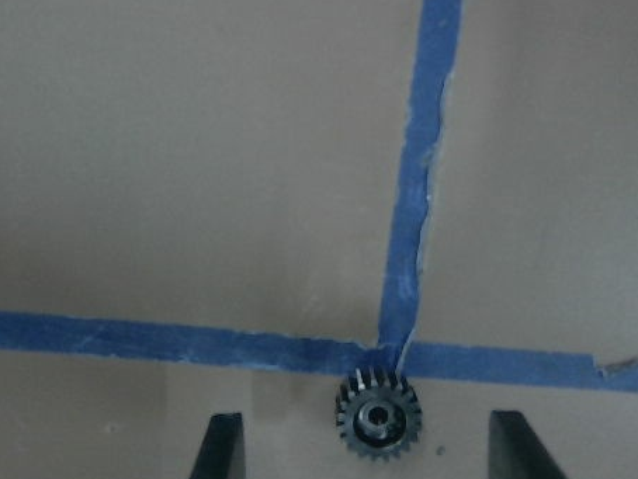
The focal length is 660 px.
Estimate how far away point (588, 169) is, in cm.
17.3
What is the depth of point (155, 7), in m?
0.154
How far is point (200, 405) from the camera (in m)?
0.180
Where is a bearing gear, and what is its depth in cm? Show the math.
Pixel: (377, 405)
Edges: (378, 368), (378, 457)
Size in pixels = 457 - 368 = 89 px
Real size ~ 2.4 cm
Distance from the camera = focal length * real size / size in pixels = 660 * 2.4 / 89 = 17.8 cm
